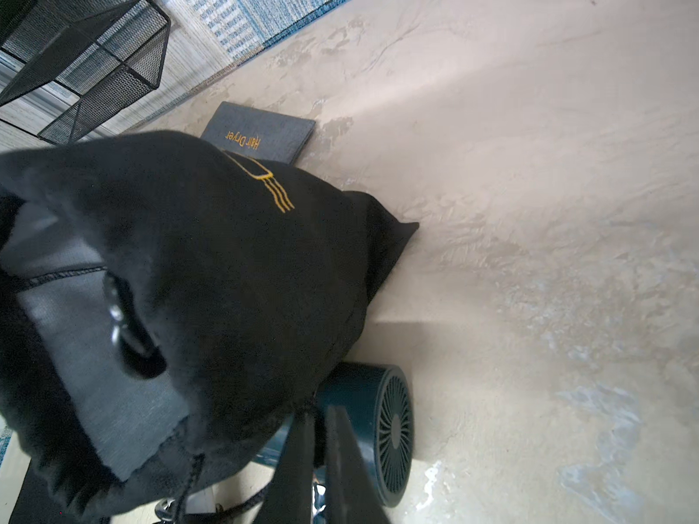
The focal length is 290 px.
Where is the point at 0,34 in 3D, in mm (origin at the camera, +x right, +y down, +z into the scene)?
(-568, -345, 417)

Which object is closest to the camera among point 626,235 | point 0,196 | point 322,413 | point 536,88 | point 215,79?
point 0,196

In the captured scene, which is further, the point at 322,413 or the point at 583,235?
the point at 583,235

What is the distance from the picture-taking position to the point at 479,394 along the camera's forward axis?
20.0 cm

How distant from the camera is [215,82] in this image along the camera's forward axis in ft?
1.625

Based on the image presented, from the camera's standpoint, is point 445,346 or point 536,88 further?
point 536,88

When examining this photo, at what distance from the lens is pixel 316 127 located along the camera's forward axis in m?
0.343

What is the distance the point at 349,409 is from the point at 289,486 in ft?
0.347

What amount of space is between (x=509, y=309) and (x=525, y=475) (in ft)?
0.291

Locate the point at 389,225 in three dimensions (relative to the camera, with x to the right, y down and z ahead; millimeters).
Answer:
(32, -28, 247)

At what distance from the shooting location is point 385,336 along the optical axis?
23.5cm

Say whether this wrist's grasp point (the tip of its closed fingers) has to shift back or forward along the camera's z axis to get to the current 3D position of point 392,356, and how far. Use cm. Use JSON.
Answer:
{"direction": "forward", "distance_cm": 13.2}

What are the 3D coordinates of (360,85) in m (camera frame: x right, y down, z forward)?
(0.010, -0.184, 0.331)

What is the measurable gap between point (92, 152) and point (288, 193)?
95 mm

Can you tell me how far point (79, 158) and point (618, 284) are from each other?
0.855 ft

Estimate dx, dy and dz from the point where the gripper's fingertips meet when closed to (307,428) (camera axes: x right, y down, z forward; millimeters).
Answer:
(-3, -7, -13)

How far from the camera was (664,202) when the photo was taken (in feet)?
0.631

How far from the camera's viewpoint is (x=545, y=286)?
204 millimetres

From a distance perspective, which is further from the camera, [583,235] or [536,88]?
[536,88]

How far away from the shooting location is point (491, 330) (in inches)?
8.21

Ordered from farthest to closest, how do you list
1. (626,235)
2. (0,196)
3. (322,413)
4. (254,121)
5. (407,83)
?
(254,121)
(407,83)
(626,235)
(322,413)
(0,196)

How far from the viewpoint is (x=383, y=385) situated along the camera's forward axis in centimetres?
16.9

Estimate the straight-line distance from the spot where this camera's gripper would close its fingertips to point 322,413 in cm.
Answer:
7.6

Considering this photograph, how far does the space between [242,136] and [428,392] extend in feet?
1.205

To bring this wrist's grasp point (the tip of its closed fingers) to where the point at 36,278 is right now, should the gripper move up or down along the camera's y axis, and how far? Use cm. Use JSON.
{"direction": "up", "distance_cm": 4.3}

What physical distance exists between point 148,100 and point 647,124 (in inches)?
29.37

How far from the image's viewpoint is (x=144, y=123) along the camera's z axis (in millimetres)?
592
